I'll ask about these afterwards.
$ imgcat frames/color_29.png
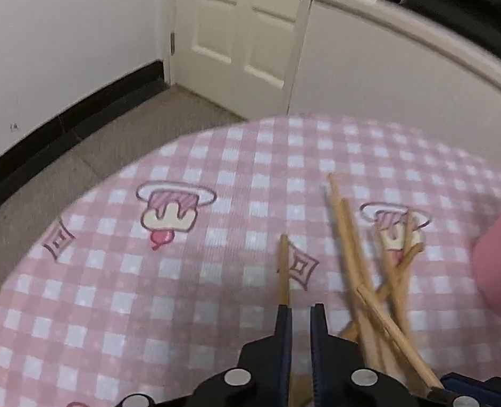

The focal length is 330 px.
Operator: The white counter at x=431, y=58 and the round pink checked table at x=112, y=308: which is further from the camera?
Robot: white counter
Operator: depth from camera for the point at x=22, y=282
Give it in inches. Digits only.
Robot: 6.6
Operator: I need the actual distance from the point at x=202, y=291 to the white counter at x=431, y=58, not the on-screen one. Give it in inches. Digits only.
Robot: 15.3
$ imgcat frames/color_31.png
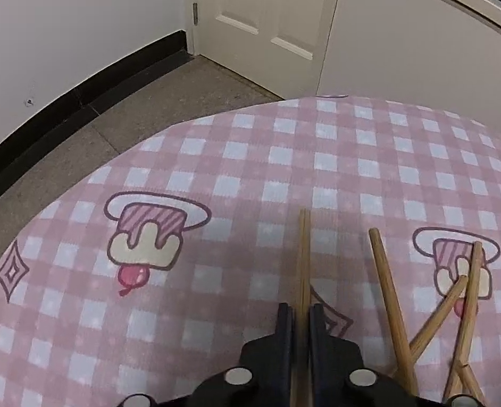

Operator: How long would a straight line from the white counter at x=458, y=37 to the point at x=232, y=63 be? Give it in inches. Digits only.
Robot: 48.2
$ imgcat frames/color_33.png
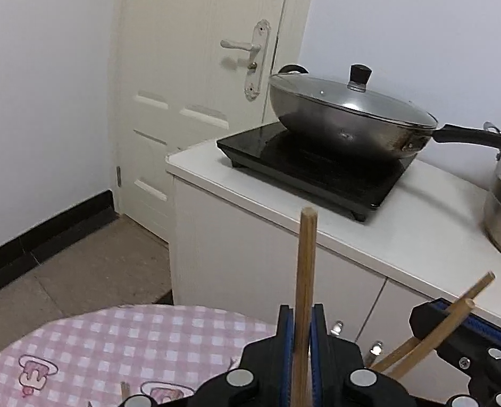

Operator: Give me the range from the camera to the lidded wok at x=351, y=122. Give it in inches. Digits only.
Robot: 17.9
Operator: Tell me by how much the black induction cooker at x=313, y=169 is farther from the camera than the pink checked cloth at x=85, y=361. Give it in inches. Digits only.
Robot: 8.0
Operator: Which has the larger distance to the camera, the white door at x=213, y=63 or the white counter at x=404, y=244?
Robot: white door
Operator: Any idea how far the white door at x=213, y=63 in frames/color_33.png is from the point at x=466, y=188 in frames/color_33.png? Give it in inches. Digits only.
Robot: 33.7
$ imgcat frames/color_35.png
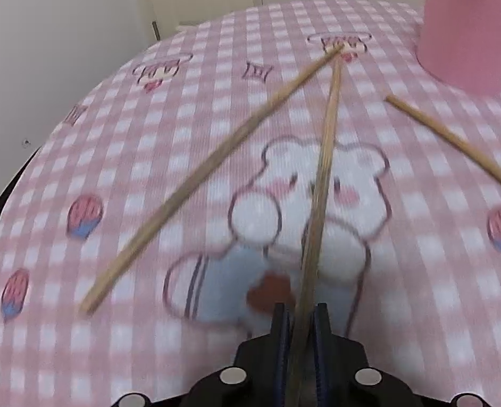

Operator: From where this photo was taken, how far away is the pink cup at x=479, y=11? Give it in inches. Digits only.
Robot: 5.6
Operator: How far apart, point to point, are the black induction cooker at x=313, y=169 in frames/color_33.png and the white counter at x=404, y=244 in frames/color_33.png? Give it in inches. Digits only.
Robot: 6.9
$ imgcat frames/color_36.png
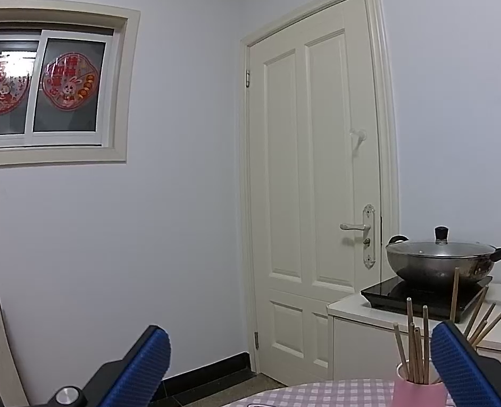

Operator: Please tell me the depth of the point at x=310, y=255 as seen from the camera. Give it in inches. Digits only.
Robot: 59.7
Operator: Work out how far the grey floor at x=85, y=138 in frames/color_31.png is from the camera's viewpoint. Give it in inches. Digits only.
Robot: 46.7
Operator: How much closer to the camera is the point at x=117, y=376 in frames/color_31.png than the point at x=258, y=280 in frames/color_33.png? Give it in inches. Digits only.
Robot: 16.1
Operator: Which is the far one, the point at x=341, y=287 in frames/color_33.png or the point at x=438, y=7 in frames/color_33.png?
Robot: point at x=438, y=7 in frames/color_33.png
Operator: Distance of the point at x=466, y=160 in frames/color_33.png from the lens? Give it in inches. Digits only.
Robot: 27.2
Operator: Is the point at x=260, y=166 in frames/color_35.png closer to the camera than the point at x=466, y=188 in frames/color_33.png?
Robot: Yes.
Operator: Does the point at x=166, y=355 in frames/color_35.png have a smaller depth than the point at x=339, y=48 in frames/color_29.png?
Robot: Yes.
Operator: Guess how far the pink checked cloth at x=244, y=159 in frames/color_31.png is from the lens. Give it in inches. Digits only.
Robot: 6.8
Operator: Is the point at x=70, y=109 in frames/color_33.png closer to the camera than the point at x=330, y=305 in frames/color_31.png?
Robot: No.
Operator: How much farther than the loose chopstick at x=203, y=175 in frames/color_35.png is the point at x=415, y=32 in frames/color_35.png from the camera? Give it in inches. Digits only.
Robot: 2.8
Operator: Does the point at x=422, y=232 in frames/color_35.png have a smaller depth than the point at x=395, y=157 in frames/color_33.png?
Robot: Yes.
